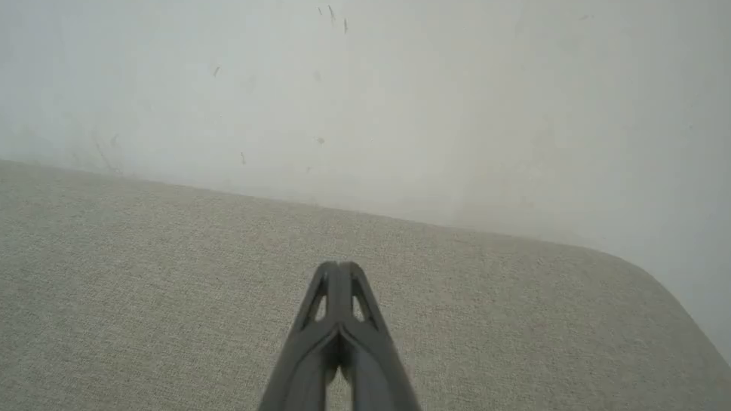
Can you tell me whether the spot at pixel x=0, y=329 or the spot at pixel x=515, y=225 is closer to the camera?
the spot at pixel x=0, y=329
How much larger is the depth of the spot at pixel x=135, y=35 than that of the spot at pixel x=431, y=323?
20.0 centimeters
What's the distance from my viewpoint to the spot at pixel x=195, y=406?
21.3 centimeters
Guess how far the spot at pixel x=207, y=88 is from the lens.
52.6 centimeters
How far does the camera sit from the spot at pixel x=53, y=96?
56.3 centimeters
